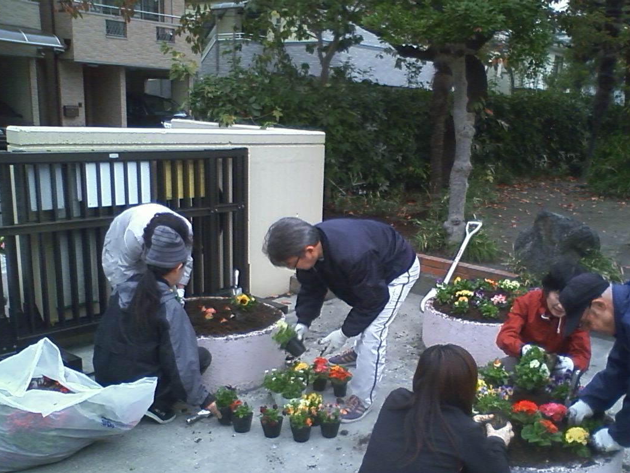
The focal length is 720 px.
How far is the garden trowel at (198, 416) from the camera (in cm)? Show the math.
Endpoints: (185, 421), (210, 411)
Actual span ~ 16.1 cm
Apparent span = sqrt((210 - 185)**2 + (421 - 411)**2) = 27 px
Depth = focal length * actual span / apparent span = 720 * 16.1 / 27 = 429.3 cm
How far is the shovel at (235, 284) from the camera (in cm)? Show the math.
Endpoints: (236, 268), (236, 296)
Actual span ~ 22.1 cm
Apparent span = 296 - 268 = 28 px
Depth = focal length * actual span / apparent span = 720 * 22.1 / 28 = 568.3 cm
